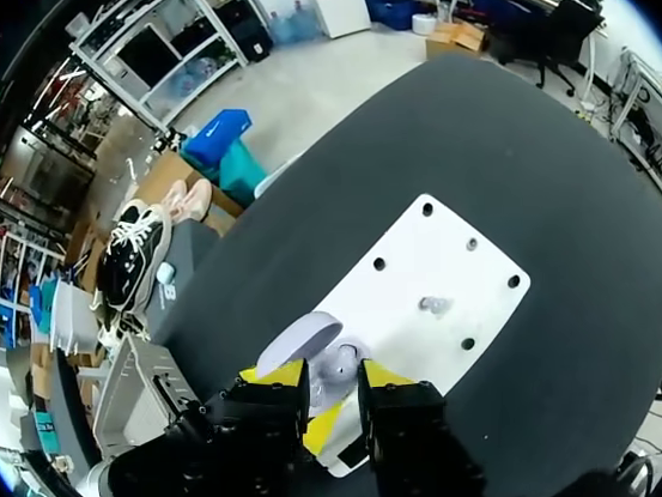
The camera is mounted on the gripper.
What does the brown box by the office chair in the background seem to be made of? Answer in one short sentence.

It seems to be made of cardboard.

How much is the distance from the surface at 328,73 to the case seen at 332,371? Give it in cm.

214.6

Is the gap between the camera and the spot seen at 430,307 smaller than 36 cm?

yes

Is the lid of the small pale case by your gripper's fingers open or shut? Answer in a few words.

It's open.

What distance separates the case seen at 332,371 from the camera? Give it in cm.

10.4

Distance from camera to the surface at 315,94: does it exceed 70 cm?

yes

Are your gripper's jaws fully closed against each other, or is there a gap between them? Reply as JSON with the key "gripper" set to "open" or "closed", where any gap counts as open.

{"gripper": "open"}

